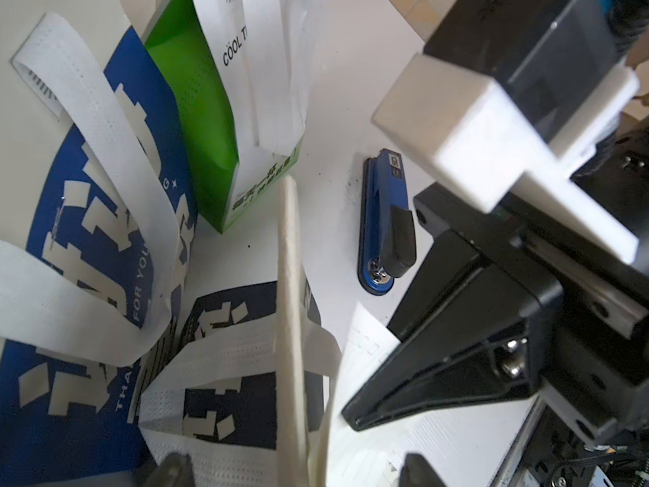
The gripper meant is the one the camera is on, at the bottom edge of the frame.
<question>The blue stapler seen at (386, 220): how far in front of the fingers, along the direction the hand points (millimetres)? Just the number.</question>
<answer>312</answer>
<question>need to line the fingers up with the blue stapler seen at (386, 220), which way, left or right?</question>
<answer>right</answer>
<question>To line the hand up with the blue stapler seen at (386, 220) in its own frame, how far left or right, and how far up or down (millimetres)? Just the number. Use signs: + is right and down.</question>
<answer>[90, 72]</answer>
